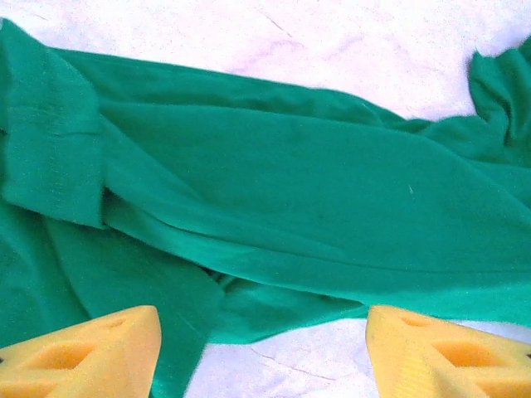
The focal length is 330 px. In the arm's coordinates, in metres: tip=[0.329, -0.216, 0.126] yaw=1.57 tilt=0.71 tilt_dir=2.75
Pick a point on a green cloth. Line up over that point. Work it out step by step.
Green cloth: pixel (259, 209)
Where the gripper would land: (221, 300)
Error right in the image ≈ 0.025 m
Error up in the image ≈ 0.047 m
Image right, in the arm's axes = (cos(yaw), sin(yaw)) = (cos(1.57), sin(1.57)) = (0.001, 1.000)
Image up, in the arm's axes = (-sin(yaw), cos(yaw)) = (-1.000, 0.001)
Move = error right × image right + error up × image up = 0.025 × (0.001, 1.000) + 0.047 × (-1.000, 0.001) = (-0.047, 0.025) m
Target = tip + move = (0.329, -0.216) + (-0.047, 0.025) = (0.282, -0.191) m
Length of the move = √((-0.047)² + 0.025²) = 0.053 m
Lined up to begin with (within 0.02 m)? 0.053 ≥ 0.02, so no
